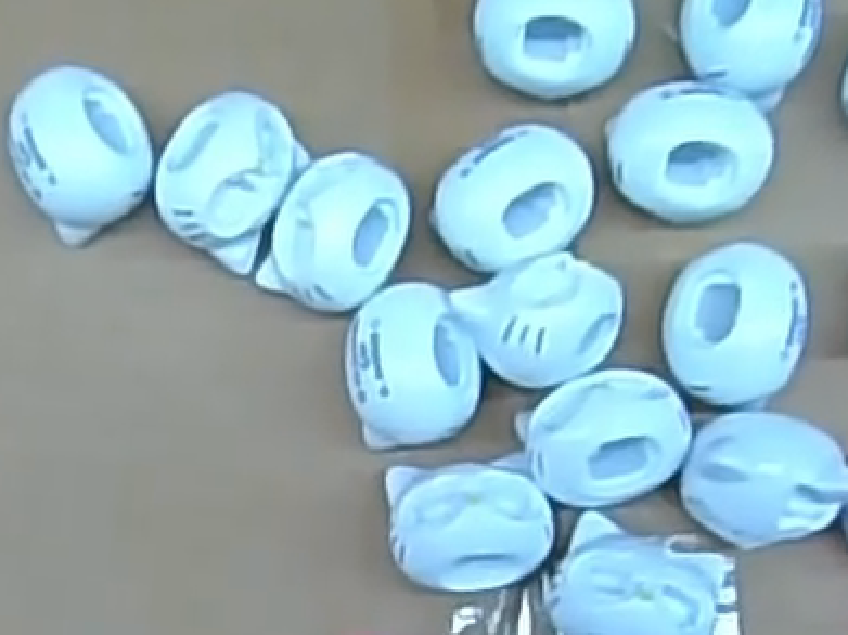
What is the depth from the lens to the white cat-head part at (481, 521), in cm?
25.6
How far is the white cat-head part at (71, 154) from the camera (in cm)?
26.0
